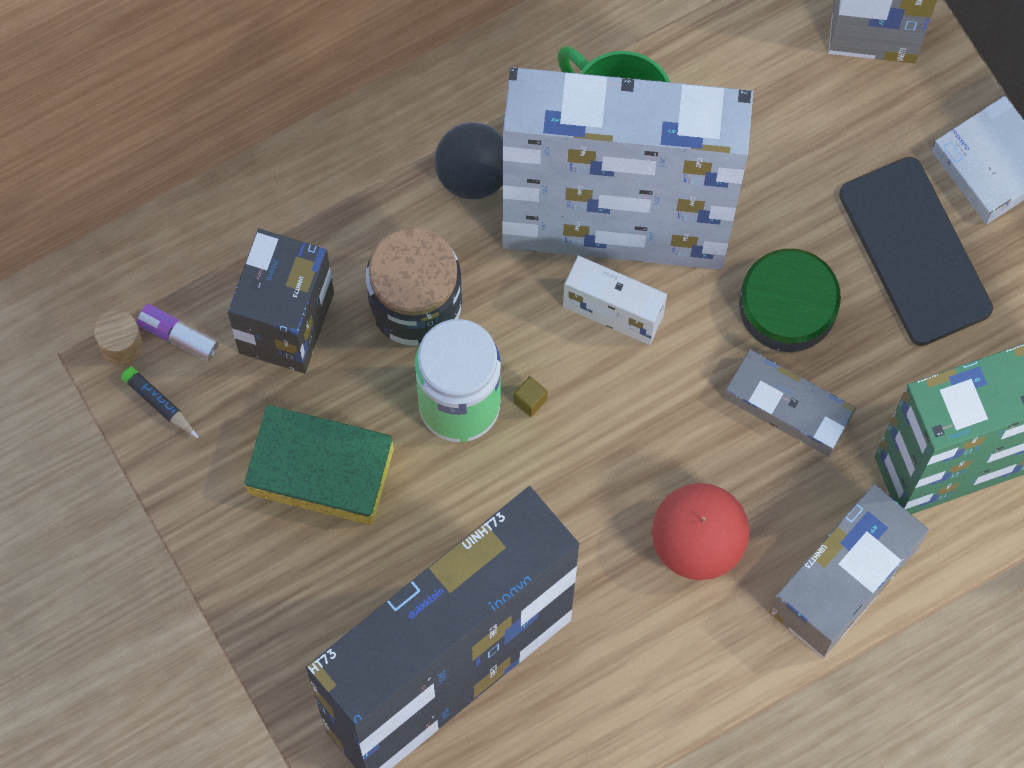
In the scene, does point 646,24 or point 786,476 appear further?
point 646,24

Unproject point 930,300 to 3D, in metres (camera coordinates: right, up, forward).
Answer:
(0.360, 0.072, 2.736)

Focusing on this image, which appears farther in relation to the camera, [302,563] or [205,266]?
[205,266]

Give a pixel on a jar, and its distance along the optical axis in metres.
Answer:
(458,380), 2.570 metres

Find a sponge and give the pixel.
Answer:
(319, 464)

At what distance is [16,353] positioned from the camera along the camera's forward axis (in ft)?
11.575

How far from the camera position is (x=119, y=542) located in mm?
3470

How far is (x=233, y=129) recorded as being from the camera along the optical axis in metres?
3.519

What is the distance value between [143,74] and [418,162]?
0.571 m

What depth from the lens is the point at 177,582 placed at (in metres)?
3.458

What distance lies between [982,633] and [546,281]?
921 mm

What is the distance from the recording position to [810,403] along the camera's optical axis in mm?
2689

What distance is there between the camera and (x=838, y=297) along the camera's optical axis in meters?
2.710

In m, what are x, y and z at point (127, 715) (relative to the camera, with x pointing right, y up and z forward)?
(-0.414, -0.357, 3.418)

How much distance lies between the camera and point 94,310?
3.542 meters

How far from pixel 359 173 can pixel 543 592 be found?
121.8cm

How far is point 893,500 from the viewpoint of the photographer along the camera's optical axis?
2.621m

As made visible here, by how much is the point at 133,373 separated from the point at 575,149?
463mm

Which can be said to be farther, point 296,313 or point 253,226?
point 253,226
